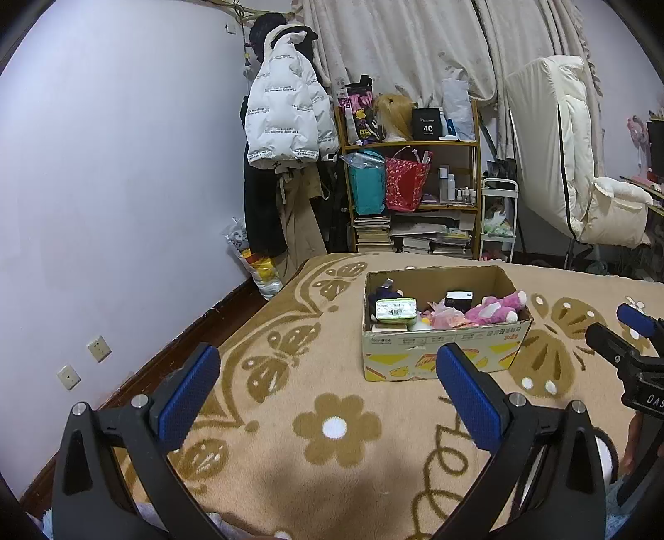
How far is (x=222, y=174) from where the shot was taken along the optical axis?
120.9 centimetres

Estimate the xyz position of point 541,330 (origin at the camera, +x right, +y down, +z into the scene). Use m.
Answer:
(0.410, 0.115, 0.355)

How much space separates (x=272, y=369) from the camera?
41.4cm

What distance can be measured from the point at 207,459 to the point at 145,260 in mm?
944

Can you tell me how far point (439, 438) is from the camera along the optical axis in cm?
25.2

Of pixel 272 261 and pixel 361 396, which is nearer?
pixel 361 396

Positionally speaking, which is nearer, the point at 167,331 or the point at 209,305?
the point at 167,331

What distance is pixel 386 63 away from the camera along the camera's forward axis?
103.6 cm

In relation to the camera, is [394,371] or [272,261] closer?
[394,371]

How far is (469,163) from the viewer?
3.926 ft

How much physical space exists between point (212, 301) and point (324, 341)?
101.7cm

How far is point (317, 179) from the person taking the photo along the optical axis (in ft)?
4.19

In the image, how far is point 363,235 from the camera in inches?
52.64

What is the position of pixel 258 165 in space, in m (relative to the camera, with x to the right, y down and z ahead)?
(-0.278, -0.421, 0.933)

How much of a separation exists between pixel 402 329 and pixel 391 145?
105.0 cm

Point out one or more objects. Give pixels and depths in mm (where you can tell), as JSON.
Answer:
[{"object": "pink plush toy", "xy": [496, 308], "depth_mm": 305}, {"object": "dark purple plush", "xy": [384, 294]}, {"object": "small black box", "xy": [459, 298], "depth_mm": 387}, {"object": "cream padded chair", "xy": [581, 179]}, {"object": "wooden shelf", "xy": [448, 206], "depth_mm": 1137}, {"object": "white puffer jacket", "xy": [286, 125], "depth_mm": 891}]

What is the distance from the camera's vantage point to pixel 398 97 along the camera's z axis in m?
1.03

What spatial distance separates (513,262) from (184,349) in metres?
1.90
